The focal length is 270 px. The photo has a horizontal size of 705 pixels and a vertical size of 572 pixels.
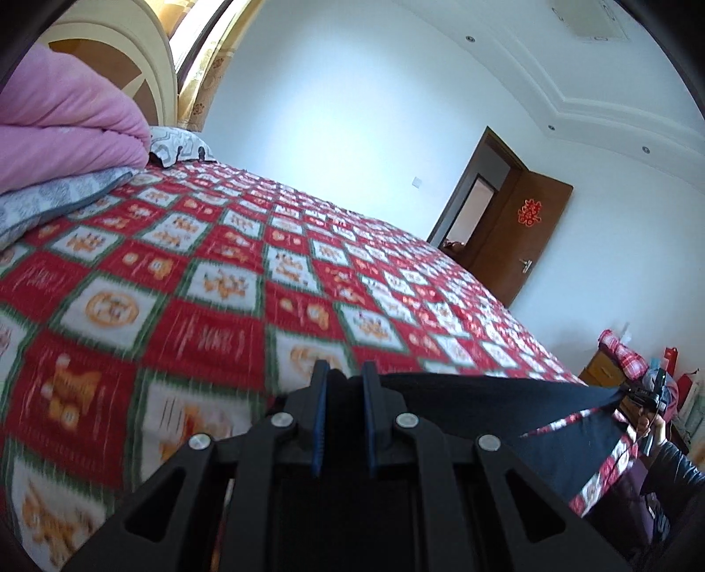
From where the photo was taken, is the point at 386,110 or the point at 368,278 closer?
the point at 368,278

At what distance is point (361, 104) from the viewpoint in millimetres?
1841

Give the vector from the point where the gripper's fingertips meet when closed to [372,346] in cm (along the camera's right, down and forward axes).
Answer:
(3.3, 2.0, 18.0)

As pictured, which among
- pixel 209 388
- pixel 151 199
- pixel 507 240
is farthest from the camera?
pixel 507 240

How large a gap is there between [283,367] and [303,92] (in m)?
2.293

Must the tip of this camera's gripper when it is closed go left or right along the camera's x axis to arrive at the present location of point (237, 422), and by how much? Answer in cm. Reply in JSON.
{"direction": "left", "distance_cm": 6.8}

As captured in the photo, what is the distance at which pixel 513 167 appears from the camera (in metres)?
2.598

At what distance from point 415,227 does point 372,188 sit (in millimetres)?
629

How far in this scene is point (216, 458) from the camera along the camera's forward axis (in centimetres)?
6.0

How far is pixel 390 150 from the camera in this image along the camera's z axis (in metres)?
2.129

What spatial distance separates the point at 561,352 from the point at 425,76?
9.228 ft

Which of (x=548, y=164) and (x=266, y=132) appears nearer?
(x=266, y=132)

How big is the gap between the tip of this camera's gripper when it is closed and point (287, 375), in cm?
9.5

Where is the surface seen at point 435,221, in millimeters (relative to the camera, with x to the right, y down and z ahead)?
(949, -827, 2618)

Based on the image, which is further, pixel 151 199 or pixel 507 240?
pixel 507 240

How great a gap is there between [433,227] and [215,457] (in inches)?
113.82

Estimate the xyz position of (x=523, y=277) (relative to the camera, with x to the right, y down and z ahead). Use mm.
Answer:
(1856, -233, 2338)

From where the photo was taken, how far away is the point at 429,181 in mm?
2366

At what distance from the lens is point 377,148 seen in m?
2.095

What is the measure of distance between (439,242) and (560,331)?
2.937 meters

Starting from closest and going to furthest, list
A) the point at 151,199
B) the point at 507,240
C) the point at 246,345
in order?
the point at 246,345, the point at 151,199, the point at 507,240

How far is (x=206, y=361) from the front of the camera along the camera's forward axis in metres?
0.179

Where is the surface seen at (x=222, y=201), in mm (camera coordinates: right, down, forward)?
(-267, -218, 522)

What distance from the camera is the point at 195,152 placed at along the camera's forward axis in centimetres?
84.0

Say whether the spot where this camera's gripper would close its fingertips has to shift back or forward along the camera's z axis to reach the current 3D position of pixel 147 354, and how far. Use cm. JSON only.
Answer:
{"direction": "forward", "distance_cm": 2.2}

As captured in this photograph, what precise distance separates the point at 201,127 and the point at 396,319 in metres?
1.662

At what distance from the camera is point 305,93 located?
169.4 centimetres
